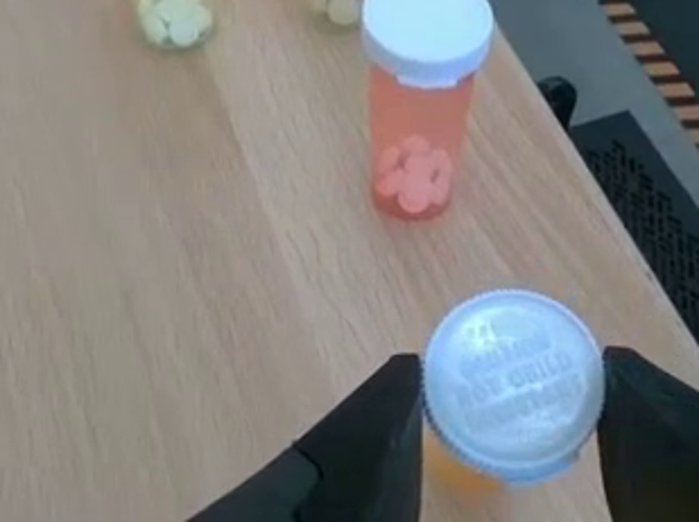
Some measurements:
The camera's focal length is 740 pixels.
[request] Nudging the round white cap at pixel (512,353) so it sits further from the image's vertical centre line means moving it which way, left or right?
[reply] Right
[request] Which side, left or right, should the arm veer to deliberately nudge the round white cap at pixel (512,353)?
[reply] Right
